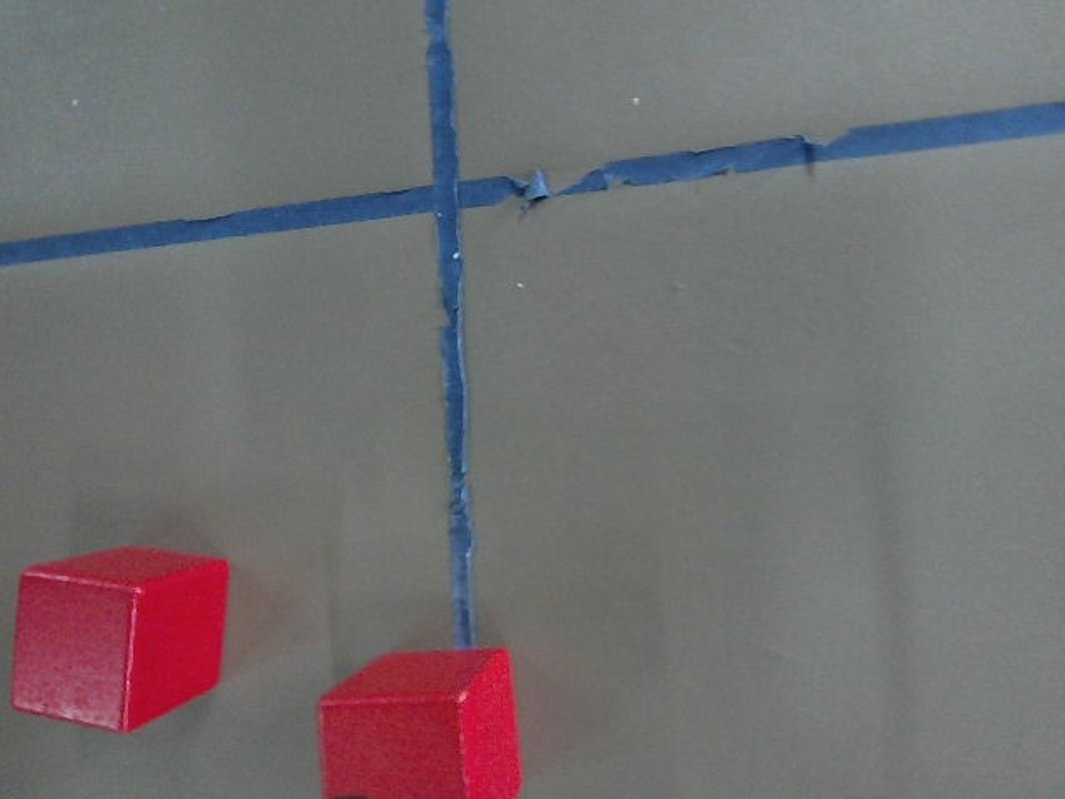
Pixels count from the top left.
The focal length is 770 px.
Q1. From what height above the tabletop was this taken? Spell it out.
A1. two hundred sixty-nine millimetres

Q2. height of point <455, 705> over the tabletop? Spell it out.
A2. fifty-two millimetres

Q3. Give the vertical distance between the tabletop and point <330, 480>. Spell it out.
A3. zero millimetres

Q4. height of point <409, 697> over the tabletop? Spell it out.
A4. fifty-one millimetres

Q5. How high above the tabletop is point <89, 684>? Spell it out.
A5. fifty-two millimetres

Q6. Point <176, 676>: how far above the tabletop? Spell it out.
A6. twenty-nine millimetres

